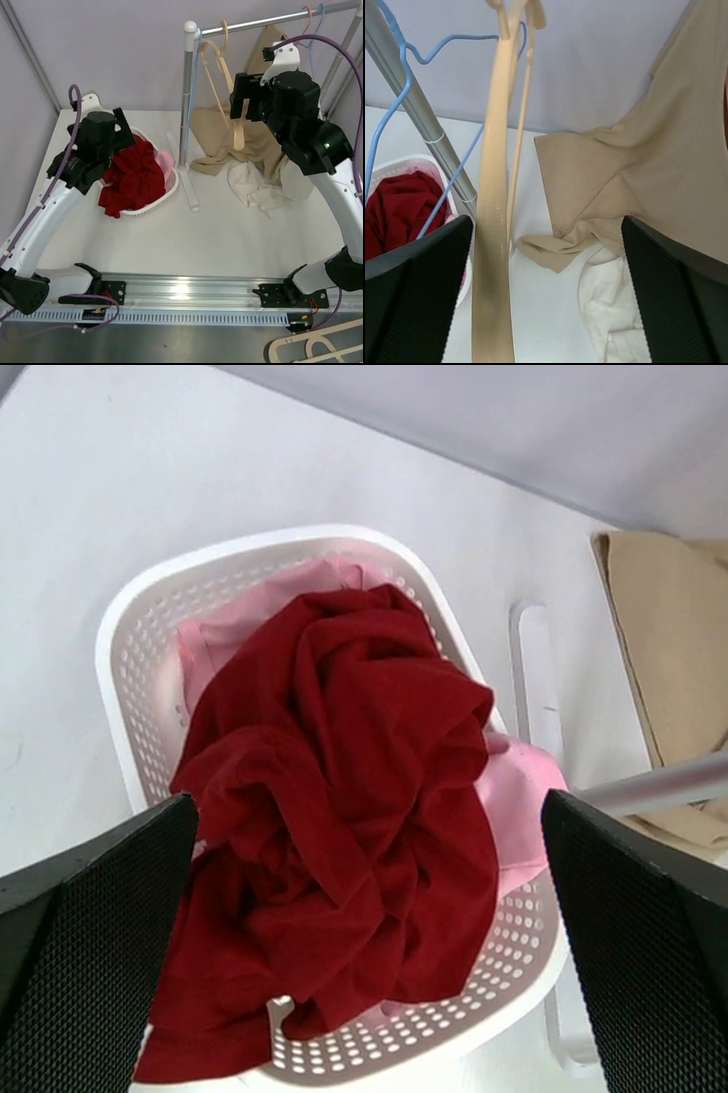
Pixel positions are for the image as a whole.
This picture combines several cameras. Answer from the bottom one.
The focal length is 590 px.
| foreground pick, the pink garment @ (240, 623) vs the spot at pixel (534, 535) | the pink garment @ (240, 623) |
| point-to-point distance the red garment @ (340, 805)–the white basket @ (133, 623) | 18.8 cm |
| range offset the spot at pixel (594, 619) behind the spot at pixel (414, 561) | 11.7 cm |
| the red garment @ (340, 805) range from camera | 34.5 cm |
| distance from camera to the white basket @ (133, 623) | 39.7 cm |
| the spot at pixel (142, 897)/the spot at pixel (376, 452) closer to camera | the spot at pixel (142, 897) |
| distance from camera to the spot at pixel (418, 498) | 55.2 cm |
